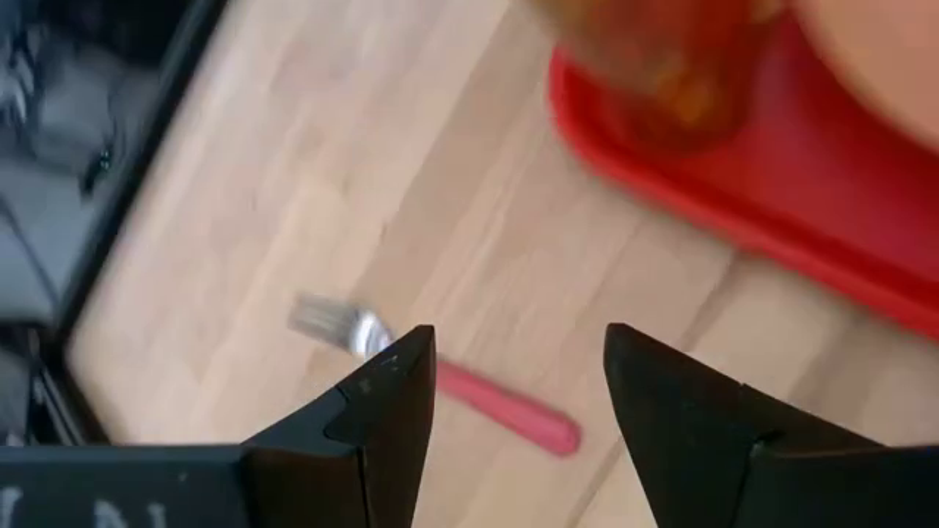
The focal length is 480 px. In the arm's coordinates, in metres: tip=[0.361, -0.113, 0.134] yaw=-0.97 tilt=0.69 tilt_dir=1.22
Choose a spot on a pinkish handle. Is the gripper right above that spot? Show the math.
Pinkish handle: at (539, 424)
Going straight down, the gripper lands at: (618, 357)
Error right in the picture ≈ -0.043 m
Error up in the picture ≈ -0.034 m
Picture right, in the arm's axes = (cos(yaw), sin(yaw)) = (cos(-0.97), sin(-0.97)) = (0.565, -0.825)
Picture up, in the arm's axes = (-sin(yaw), cos(yaw)) = (0.825, 0.565)
Move = error right · picture right + error up · picture up = -0.043 · (0.565, -0.825) + (-0.034) · (0.825, 0.565) = (-0.052, 0.016) m
New position = tip + move = (0.361, -0.113) + (-0.052, 0.016) = (0.309, -0.097) m
Length of the move = √((-0.052)² + 0.016²) = 0.054 m
Lined up (within 0.02 m)? 0.054 ≥ 0.02, so no
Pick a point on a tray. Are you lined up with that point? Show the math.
Tray: at (813, 188)
Going straight down, the gripper lands at: (618, 357)
Error right in the picture ≈ 0.089 m
Error up in the picture ≈ 0.073 m
Picture right, in the arm's axes = (cos(yaw), sin(yaw)) = (cos(-0.97), sin(-0.97)) = (0.565, -0.825)
Picture up, in the arm's axes = (-sin(yaw), cos(yaw)) = (0.825, 0.565)
Move = error right · picture right + error up · picture up = 0.089 · (0.565, -0.825) + 0.073 · (0.825, 0.565) = (0.111, -0.032) m
New position = tip + move = (0.361, -0.113) + (0.111, -0.032) = (0.472, -0.145) m
Length of the move = √(0.111² + (-0.032)²) = 0.116 m
Lined up (within 0.02 m)? 0.116 ≥ 0.02, so no
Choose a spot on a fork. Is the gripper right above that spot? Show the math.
Fork: at (341, 323)
Going straight down, the gripper lands at: (618, 357)
Error right in the picture ≈ -0.181 m
Error up in the picture ≈ 0.023 m
Picture right, in the arm's axes = (cos(yaw), sin(yaw)) = (cos(-0.97), sin(-0.97)) = (0.565, -0.825)
Picture up, in the arm's axes = (-sin(yaw), cos(yaw)) = (0.825, 0.565)
Move = error right · picture right + error up · picture up = -0.181 · (0.565, -0.825) + 0.023 · (0.825, 0.565) = (-0.083, 0.162) m
New position = tip + move = (0.361, -0.113) + (-0.083, 0.162) = (0.278, 0.049) m
Length of the move = √((-0.083)² + 0.162²) = 0.182 m
Lined up (within 0.02 m)? 0.182 ≥ 0.02, so no
